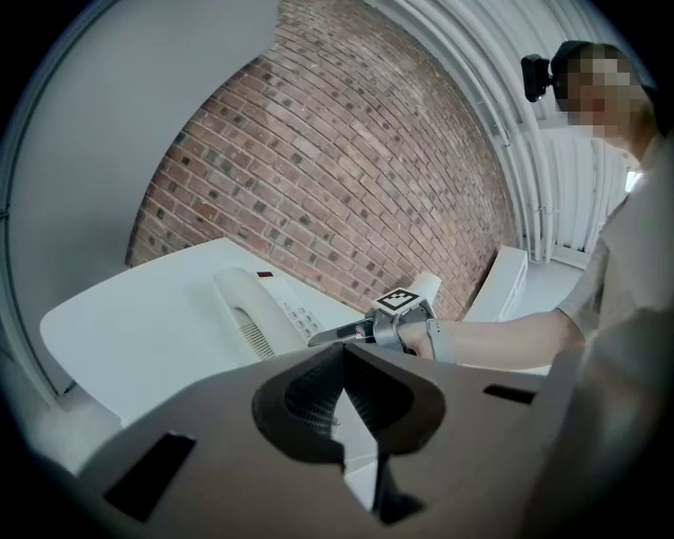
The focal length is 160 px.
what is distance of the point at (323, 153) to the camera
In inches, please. 21.7 in
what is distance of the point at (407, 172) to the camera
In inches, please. 26.8 in
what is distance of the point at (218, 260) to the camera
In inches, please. 14.2 in
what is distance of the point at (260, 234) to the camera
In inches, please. 22.5 in
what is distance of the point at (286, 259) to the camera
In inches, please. 24.8 in
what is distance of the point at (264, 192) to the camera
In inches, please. 21.0 in
